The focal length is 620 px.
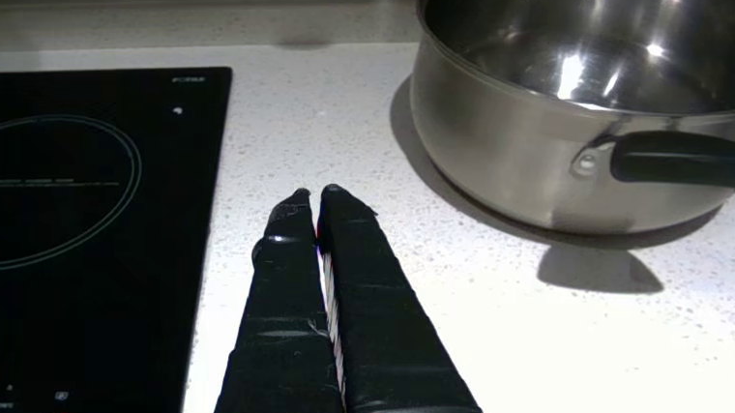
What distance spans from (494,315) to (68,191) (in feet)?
1.051

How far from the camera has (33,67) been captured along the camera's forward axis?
0.589 metres

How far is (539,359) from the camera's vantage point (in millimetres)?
376

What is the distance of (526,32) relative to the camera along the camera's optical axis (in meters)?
0.558

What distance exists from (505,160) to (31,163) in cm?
36.1

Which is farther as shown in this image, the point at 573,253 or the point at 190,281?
the point at 573,253

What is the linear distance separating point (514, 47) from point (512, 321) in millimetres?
261

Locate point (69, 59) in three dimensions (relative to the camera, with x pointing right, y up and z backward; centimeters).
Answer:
(-30.1, 14.9, -60.2)

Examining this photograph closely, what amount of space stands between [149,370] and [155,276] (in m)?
0.074

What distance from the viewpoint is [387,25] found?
2.137 ft

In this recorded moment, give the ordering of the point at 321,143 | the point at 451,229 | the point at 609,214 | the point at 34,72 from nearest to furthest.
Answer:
the point at 609,214 < the point at 451,229 < the point at 321,143 < the point at 34,72

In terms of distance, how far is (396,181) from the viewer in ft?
1.600

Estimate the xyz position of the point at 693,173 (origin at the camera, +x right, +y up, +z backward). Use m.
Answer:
(0.155, 0.015, -0.328)

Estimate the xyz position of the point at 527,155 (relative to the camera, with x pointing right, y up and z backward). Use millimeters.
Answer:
(96, 31, -405)

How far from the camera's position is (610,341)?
1.283 ft

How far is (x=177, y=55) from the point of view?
0.615m

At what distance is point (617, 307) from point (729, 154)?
4.88 inches

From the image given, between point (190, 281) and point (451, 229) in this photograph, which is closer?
point (190, 281)

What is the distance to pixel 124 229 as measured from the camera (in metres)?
0.425

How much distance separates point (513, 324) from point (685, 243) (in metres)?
0.151

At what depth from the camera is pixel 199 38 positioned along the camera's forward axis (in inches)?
24.82

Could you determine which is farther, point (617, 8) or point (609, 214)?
point (617, 8)

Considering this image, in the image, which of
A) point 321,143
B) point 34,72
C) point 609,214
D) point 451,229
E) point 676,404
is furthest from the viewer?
point 34,72
